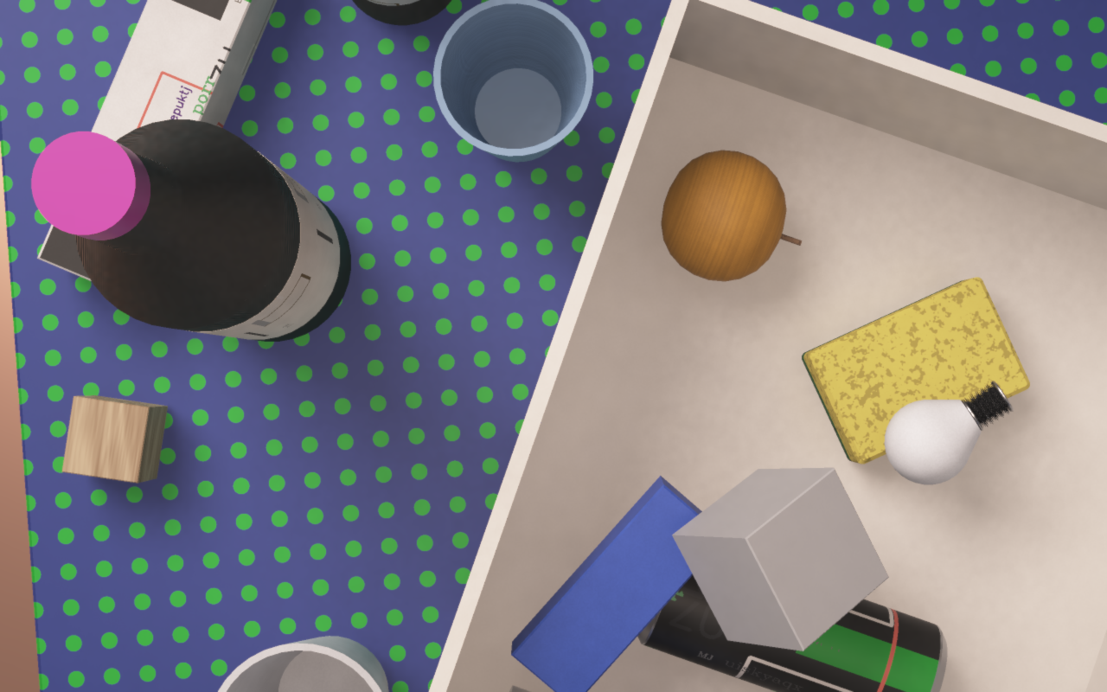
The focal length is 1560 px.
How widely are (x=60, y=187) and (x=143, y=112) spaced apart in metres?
0.27

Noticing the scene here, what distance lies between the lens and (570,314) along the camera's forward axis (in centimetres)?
63.0

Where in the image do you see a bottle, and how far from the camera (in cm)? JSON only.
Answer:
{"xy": [195, 230], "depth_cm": 51.9}

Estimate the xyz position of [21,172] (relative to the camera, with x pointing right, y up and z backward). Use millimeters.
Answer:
(-256, 83, -752)

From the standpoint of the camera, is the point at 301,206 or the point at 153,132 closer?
the point at 153,132

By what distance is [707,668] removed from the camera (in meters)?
0.74

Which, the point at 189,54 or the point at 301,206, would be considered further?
the point at 189,54

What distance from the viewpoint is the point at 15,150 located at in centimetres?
75.3

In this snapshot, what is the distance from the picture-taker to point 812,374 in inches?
28.95

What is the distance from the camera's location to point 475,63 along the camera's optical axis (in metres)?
0.71

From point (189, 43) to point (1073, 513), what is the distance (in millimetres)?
468

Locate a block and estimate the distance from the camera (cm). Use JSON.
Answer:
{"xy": [114, 438], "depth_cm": 71.4}

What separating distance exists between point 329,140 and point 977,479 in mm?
350

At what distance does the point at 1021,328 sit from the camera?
747mm

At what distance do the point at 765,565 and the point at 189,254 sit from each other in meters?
0.25

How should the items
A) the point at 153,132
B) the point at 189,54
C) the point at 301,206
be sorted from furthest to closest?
the point at 189,54, the point at 301,206, the point at 153,132

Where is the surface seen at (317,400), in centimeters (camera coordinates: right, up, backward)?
(-11.3, -2.6, -75.0)

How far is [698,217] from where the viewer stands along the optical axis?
69.2cm

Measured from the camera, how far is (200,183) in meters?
0.52
